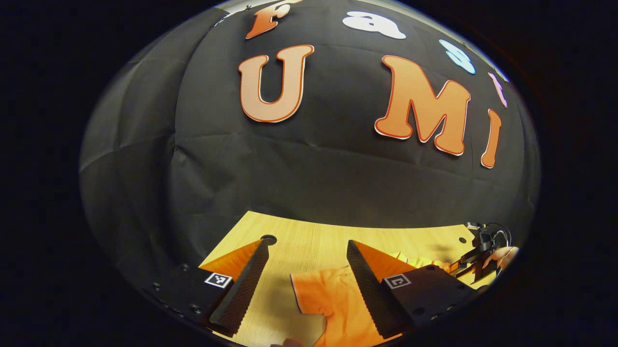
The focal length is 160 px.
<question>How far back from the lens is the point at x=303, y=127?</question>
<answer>About 17.2 inches.</answer>
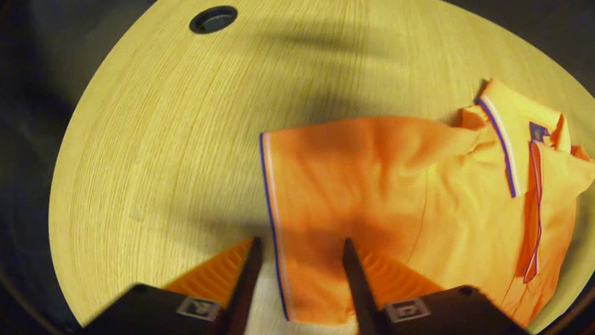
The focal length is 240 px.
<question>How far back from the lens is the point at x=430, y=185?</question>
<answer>About 5.9 inches.</answer>
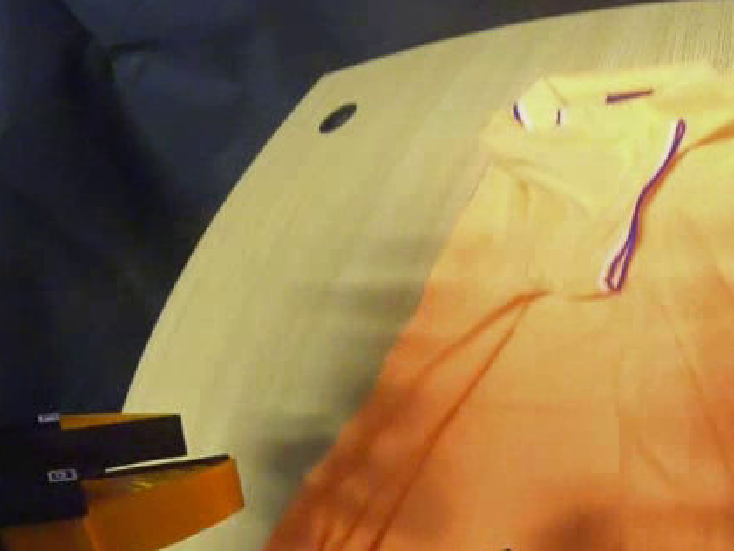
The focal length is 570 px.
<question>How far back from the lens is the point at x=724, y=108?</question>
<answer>About 11.5 inches.</answer>
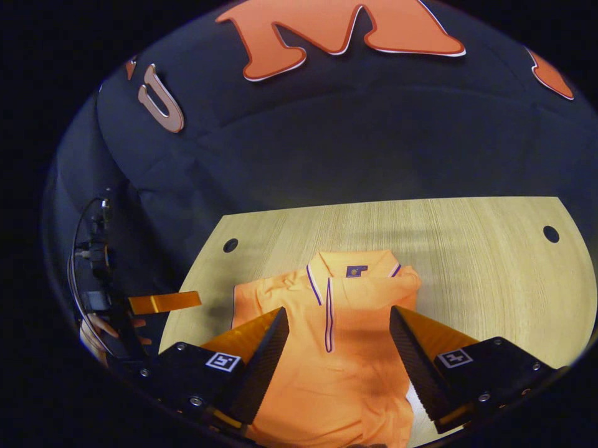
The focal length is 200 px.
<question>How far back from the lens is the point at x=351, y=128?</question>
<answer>About 12.3 inches.</answer>
